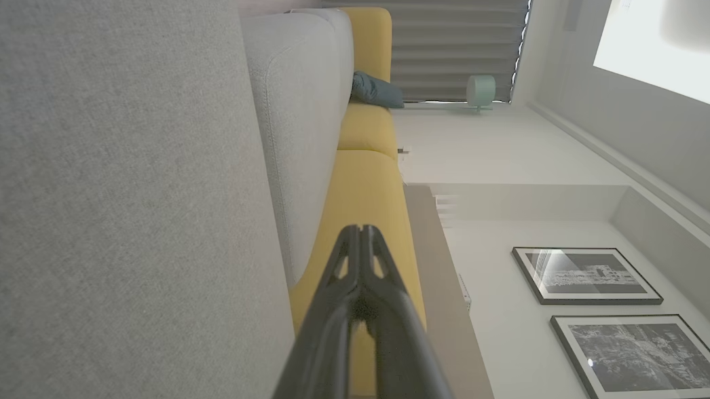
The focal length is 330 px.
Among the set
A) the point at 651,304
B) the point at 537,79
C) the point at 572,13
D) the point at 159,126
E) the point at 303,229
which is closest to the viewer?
the point at 159,126

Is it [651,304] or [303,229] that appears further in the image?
[651,304]

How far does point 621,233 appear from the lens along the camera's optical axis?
6.591 ft

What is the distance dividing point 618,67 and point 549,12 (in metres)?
1.11

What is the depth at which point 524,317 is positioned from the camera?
1.46 meters

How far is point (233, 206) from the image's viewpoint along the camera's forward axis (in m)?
0.31

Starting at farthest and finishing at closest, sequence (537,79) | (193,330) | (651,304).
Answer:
(537,79) > (651,304) > (193,330)

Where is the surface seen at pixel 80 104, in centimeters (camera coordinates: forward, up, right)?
(14.9, 4.4, -12.5)

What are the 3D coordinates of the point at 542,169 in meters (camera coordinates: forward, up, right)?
(2.232, 0.205, 1.274)

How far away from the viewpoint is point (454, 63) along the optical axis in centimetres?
347.6

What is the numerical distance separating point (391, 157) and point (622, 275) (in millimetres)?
1346

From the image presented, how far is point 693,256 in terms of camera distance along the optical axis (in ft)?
5.04

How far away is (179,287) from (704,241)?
2.21m

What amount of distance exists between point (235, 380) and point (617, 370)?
1.51 meters

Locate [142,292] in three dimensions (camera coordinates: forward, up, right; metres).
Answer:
(0.188, -0.053, -0.122)

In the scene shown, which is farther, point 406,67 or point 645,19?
point 406,67

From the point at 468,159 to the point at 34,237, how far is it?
246.4 centimetres

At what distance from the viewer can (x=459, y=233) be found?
6.700ft

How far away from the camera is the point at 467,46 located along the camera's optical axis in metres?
3.39

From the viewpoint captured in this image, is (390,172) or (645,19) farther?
(645,19)

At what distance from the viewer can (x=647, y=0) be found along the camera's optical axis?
2146 millimetres

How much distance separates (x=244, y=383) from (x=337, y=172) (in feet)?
4.03

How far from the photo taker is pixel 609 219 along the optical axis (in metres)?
2.13
